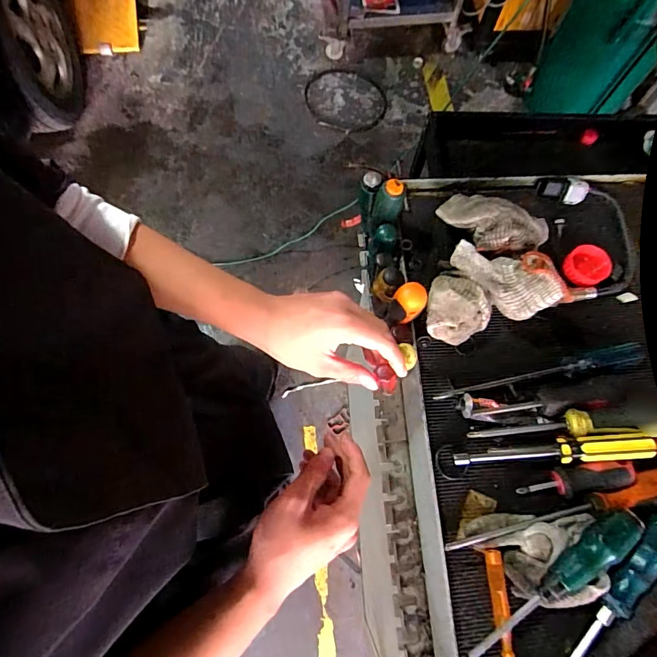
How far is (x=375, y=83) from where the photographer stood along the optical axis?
1908mm

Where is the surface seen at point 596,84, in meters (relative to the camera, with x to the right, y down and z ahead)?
(1.030, -0.936, 1.590)

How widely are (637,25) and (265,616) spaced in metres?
1.841

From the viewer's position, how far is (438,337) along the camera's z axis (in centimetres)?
44.2

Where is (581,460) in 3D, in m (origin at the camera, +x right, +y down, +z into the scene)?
(0.240, 0.125, 0.394)

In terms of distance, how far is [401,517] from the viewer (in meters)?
0.456

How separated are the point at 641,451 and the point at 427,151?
2.396ft

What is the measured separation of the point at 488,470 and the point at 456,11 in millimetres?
2099

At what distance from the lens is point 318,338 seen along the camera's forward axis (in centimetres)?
36.1

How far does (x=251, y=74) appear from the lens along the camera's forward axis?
1917mm

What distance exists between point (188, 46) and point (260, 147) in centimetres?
66.5

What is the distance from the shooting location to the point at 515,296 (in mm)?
419

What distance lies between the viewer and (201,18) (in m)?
2.016

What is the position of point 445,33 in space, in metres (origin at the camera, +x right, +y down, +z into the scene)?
(0.535, -1.355, 1.902)

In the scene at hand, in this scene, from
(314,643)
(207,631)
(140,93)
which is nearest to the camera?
(207,631)

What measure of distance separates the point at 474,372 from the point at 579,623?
0.238 metres

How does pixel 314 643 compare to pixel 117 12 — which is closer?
pixel 314 643

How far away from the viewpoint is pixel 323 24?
1973 mm

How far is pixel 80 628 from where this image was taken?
8.84 inches

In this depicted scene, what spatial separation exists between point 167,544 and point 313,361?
179mm

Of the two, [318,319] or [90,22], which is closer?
[318,319]

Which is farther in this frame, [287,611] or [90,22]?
[90,22]

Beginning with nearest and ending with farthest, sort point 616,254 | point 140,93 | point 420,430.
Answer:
point 420,430 → point 616,254 → point 140,93
